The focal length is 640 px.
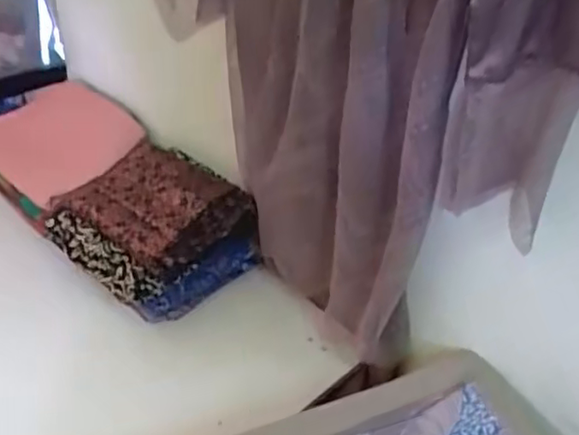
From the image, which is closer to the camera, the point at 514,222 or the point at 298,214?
the point at 514,222

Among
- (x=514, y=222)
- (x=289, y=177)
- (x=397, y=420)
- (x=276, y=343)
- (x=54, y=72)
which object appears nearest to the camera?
(x=514, y=222)

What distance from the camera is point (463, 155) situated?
23.26 inches

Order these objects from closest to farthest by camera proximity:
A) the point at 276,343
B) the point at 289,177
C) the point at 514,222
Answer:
the point at 514,222
the point at 289,177
the point at 276,343

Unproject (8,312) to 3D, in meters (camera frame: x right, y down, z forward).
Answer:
(-0.422, 0.144, 0.965)

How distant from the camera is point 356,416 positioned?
71.4cm

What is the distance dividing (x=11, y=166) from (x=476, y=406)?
923 mm

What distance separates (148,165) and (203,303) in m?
0.228

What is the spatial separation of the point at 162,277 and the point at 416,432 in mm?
412

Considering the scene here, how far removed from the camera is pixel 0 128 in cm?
116.8

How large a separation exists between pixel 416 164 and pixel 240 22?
0.285 meters

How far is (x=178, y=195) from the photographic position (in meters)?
0.952

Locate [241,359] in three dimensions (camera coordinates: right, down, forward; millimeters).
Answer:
(-68, 202, 913)

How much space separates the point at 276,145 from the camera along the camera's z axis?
0.845m

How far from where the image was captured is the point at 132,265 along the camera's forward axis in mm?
904

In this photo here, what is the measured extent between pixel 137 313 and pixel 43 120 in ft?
1.380

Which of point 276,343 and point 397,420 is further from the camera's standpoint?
point 276,343

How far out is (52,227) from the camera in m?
0.995

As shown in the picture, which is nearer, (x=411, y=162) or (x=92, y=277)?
(x=411, y=162)

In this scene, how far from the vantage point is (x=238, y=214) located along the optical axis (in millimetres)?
946

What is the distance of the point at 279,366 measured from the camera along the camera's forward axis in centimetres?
90.7

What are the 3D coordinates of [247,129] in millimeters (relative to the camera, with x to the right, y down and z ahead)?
(-58, -122, 888)

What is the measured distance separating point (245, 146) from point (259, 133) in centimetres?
4.3
